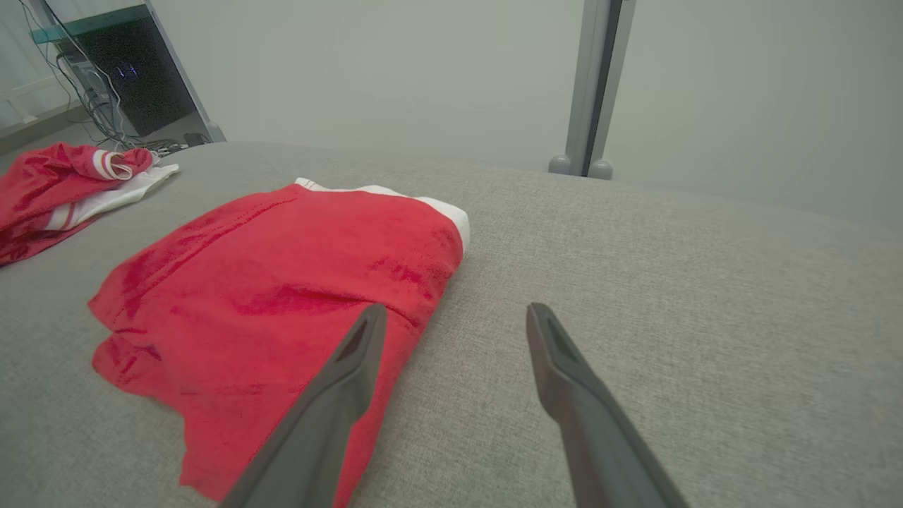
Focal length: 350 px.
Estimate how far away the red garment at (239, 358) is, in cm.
17.8
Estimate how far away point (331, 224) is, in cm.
19.3
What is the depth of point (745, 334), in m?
0.182
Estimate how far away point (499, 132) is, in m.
0.659
